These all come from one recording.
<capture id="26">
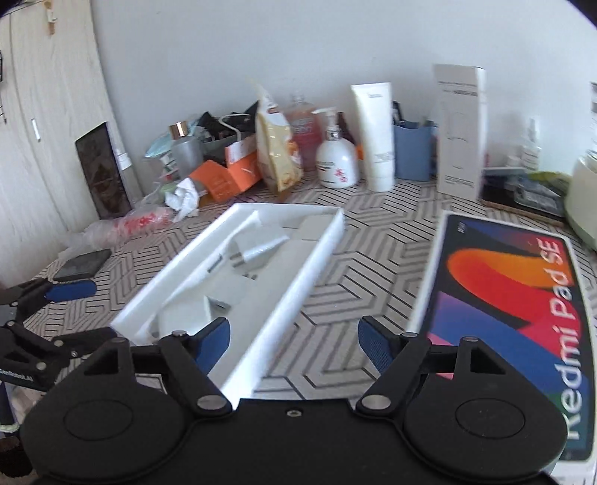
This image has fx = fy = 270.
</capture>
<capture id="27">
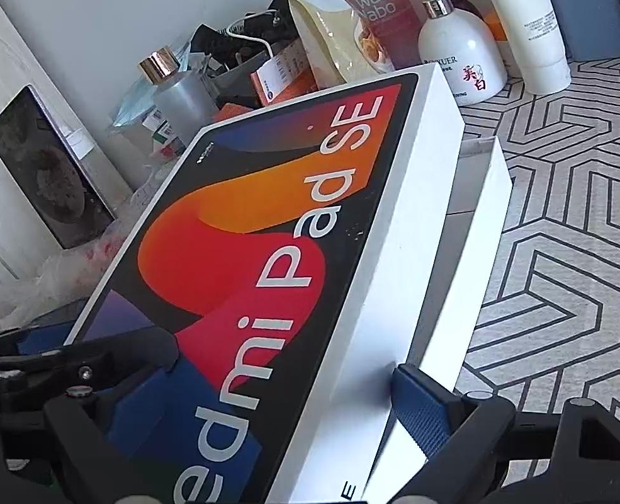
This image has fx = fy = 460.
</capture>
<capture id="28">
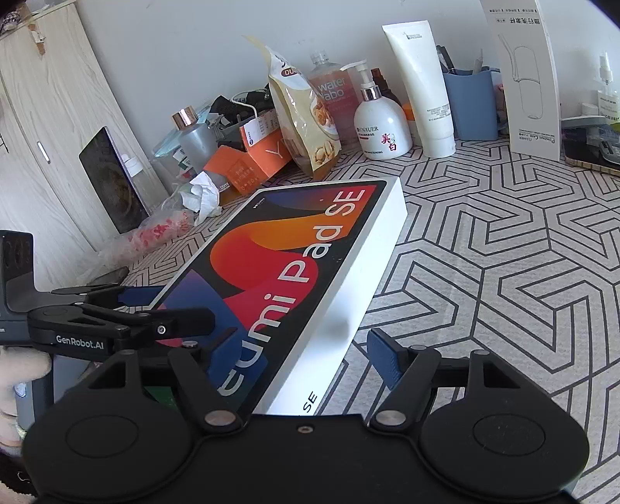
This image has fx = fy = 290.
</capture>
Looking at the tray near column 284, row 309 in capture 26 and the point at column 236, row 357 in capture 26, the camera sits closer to the point at column 236, row 357 in capture 26.
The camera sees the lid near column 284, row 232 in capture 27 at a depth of 16.1 centimeters.
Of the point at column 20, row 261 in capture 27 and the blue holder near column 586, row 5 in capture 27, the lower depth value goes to the blue holder near column 586, row 5 in capture 27.
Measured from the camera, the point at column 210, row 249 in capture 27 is 17.4 centimeters away.
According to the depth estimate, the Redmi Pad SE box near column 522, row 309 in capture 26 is 16.3 centimeters from the camera.
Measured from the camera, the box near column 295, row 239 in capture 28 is 22.6 centimeters away.
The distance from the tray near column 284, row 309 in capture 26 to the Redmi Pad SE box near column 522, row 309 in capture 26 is 20.5 centimeters.
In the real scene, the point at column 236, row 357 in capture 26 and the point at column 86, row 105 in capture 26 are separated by 115.3 centimeters, point to point.
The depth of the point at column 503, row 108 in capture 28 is 27.9 centimeters.
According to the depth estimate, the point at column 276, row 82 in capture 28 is 29.5 centimeters from the camera.
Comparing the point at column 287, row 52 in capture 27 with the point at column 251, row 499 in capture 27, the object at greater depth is the point at column 287, row 52 in capture 27.
